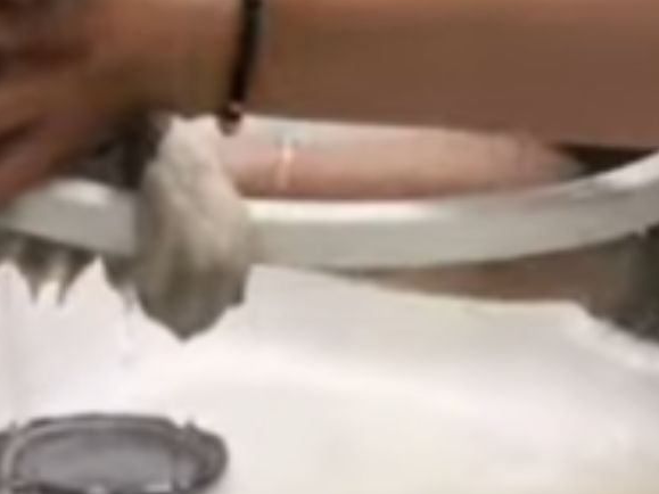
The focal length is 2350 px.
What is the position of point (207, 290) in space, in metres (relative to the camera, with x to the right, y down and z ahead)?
(-0.04, 0.01, 0.71)

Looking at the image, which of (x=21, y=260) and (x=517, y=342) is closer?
(x=21, y=260)

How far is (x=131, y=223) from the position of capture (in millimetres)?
695

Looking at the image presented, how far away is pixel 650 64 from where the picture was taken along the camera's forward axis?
0.72 m

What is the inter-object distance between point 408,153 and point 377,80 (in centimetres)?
8

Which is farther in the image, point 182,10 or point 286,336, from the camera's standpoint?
point 286,336

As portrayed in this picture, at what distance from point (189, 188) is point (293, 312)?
0.60 ft

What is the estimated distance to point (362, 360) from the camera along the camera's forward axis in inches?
39.3

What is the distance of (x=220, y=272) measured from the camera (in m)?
0.70

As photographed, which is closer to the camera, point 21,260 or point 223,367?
point 21,260

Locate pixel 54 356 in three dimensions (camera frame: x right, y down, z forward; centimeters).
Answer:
(-10, 4, 87)

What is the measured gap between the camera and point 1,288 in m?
0.77

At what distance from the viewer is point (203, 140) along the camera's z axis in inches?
28.2

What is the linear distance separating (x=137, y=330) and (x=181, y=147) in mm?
199

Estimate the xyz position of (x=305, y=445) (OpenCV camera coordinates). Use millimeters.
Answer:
(-11, 86, 1027)

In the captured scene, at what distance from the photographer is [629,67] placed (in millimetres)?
720

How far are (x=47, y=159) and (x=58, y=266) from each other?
53 mm

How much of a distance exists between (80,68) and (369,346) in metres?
0.33

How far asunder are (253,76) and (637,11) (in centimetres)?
12

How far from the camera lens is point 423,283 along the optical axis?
0.83 m

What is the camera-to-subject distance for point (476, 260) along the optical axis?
751 millimetres
